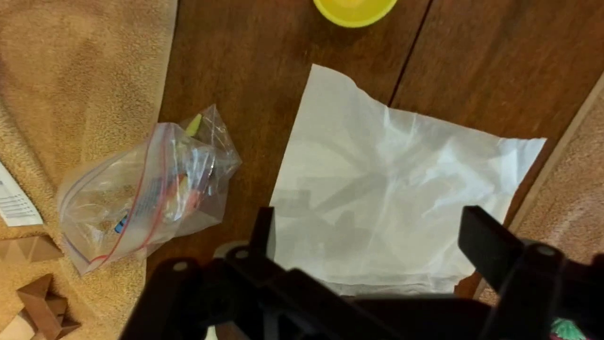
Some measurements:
Query: dist the spot at pixel 155,299 to the napkin at 387,156? Roughly is fine.
Result: About 0.23 metres
Query: What's the depth of the napkin at 387,156 in this frame? Roughly is fine.
Result: About 0.29 metres
Query: what is distance of the spot at pixel 499,131 to the camera
Roughly is fine.
Result: About 0.28 metres
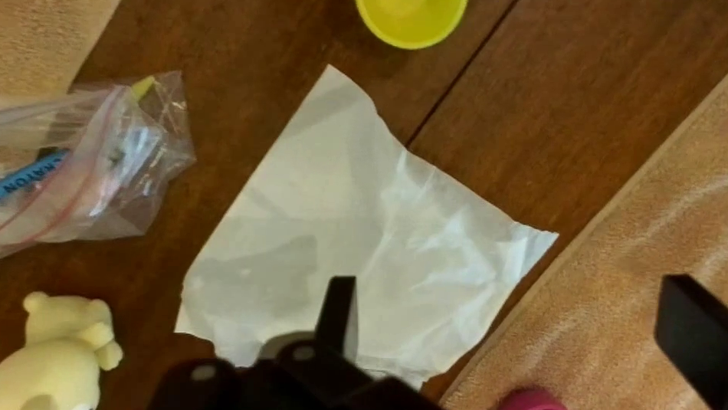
Query: dist the spot at pixel 589,286 to the napkin at 362,225? Roughly is fine.
Result: About 0.18 metres
Query: What's the depth of the table at 584,118 in this frame? Roughly is fine.
Result: About 0.36 metres
Query: what is distance of the napkin at 362,225 to the camera
Roughly is fine.
Result: About 0.37 metres
